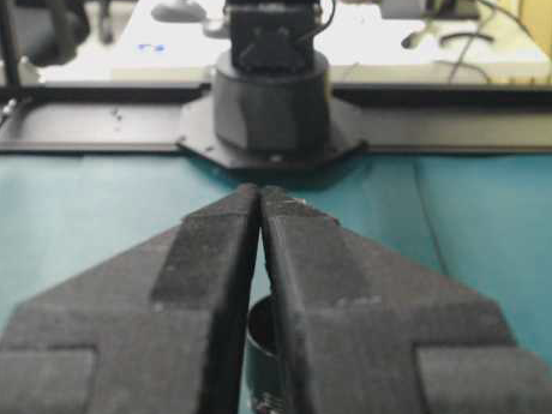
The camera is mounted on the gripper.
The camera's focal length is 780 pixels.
### Say the depth of pixel (451, 175).
64.9 cm

### Say the depth of pixel (59, 57).
163.5 cm

### Say the depth of pixel (160, 24).
111.3 cm

### Say the depth of pixel (456, 127).
73.5 cm

### Say the depth of pixel (502, 103).
79.1 cm

